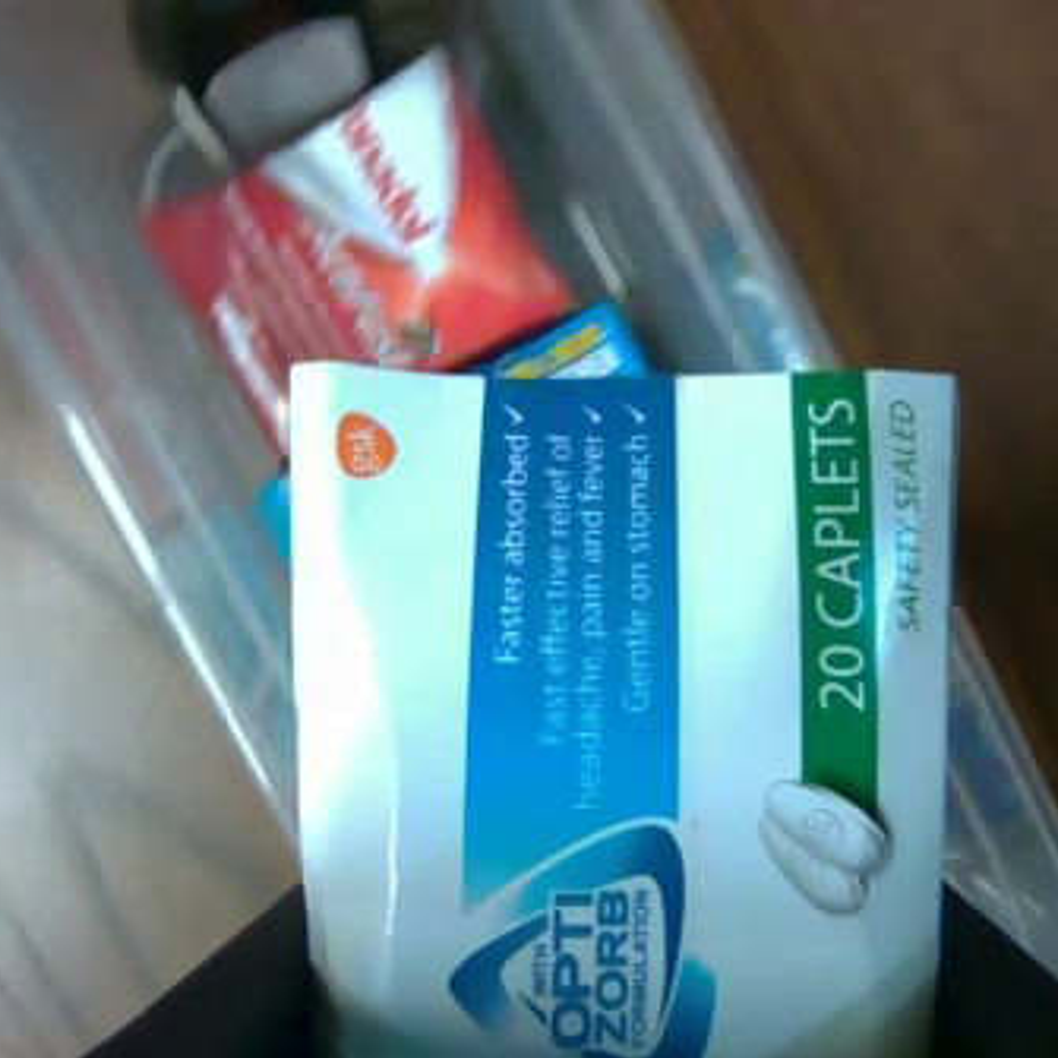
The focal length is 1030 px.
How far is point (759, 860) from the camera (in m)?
0.072
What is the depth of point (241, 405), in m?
0.280
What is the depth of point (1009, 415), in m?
0.306
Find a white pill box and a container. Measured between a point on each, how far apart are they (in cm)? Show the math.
White pill box: at (620, 566), depth: about 7.4 cm
Container: at (23, 108), depth: about 27.1 cm
Gap across the image: about 20.1 cm
Depth gap = 27.1 - 7.4 = 19.7 cm
Distance = sqrt(gap across the image^2 + depth gap^2) = sqrt(20.1^2 + 19.7^2) = 28.1 cm
